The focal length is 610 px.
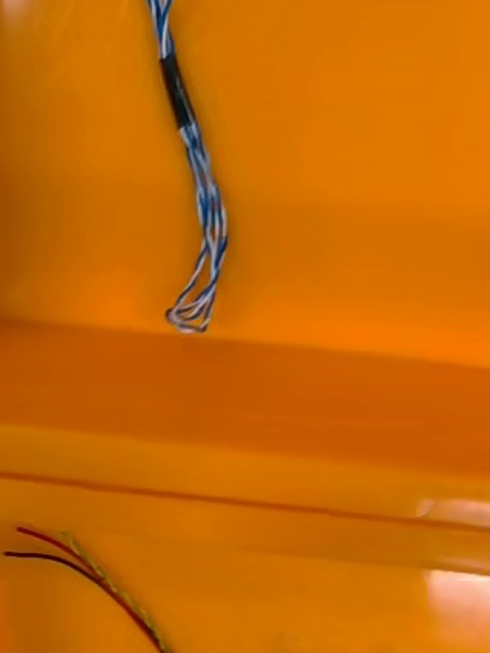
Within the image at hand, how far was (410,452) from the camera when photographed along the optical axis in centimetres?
16.6

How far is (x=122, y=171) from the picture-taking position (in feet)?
0.63

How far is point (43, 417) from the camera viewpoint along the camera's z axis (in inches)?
6.30

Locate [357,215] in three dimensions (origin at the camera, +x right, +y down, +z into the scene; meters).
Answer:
(0.035, -0.034, 0.197)

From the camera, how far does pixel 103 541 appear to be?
0.24m

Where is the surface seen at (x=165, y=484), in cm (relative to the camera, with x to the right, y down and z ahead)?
(-2.1, 4.2, 15.9)

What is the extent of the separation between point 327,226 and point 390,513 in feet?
0.30

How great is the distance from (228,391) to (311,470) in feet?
0.13

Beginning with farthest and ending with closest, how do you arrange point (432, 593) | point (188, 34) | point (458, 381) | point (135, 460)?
point (432, 593) > point (458, 381) > point (188, 34) > point (135, 460)

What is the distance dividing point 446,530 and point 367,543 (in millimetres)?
21

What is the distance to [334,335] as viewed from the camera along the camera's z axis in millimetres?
212

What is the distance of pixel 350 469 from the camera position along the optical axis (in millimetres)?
157

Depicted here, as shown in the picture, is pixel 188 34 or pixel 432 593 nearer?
pixel 188 34

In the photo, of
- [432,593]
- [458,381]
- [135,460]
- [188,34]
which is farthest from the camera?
[432,593]

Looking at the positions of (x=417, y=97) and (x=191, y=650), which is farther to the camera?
(x=191, y=650)

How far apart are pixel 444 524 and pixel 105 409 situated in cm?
9.7

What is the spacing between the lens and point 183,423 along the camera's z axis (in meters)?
0.17

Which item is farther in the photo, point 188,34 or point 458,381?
point 458,381

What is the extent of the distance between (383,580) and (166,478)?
0.450ft

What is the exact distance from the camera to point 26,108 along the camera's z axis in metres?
0.19

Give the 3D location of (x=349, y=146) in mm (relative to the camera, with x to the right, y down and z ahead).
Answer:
(31, -53, 190)

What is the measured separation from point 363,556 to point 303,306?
83 mm

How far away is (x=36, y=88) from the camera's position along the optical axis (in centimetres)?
18.5
